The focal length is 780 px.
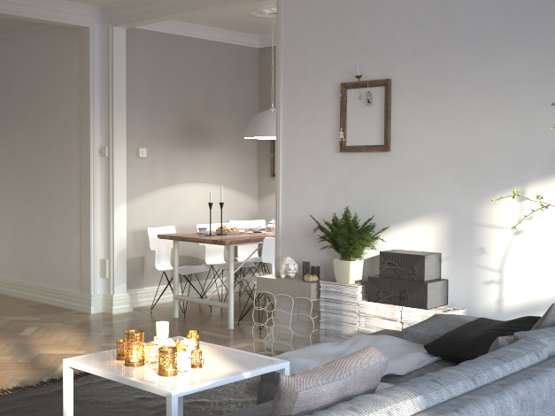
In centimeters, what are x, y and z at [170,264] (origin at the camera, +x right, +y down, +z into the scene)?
(-102, 54, 745)

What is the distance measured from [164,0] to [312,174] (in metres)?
2.11

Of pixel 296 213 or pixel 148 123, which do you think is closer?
pixel 296 213

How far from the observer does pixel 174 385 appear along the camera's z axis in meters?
2.98

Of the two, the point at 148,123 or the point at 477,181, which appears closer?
the point at 477,181

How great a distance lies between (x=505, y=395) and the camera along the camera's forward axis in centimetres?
231

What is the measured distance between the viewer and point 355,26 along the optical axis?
17.3 feet

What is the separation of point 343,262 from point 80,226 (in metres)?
3.10

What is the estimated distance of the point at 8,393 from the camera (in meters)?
4.52

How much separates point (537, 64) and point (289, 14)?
6.17 ft

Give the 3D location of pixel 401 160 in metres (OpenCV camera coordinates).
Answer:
(0.79, -0.30, 5.08)

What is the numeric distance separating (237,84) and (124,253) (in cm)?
238

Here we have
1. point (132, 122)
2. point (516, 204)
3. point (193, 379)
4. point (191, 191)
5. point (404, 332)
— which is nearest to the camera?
point (193, 379)

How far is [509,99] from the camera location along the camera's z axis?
15.1ft

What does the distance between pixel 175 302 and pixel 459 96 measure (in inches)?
130

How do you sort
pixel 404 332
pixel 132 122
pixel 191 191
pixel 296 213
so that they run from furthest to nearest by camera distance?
1. pixel 191 191
2. pixel 132 122
3. pixel 296 213
4. pixel 404 332

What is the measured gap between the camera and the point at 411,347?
3.95 metres

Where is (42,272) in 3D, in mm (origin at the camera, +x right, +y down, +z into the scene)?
(-2328, 638, 7660)

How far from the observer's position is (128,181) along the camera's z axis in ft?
24.3

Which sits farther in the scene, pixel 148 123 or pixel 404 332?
pixel 148 123

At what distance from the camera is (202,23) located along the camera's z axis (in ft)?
25.7

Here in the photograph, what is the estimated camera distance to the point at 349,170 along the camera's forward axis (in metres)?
5.35

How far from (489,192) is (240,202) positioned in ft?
13.8
